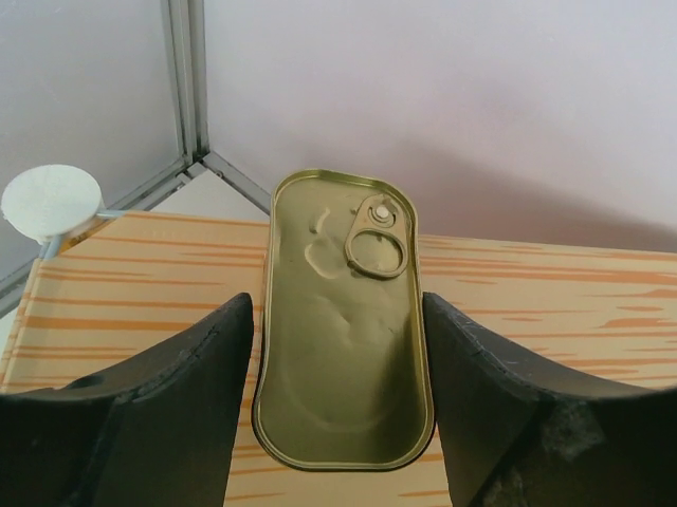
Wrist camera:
est. distance the gold tin near <342, 317> to pixel <371, 395>: 2.6 cm
estimated depth of the gold tin near <342, 317>: 13.5 cm
pixel <389, 30> depth from viewpoint: 32.8 cm
camera depth of pixel <91, 257>: 16.7 cm
camera-to-pixel <384, 445> distance: 12.1 cm
further back: pixel <98, 203> or pixel <473, 119>: pixel <473, 119>
depth at pixel <604, 198>: 31.6 cm
pixel <371, 395> observed depth: 12.7 cm
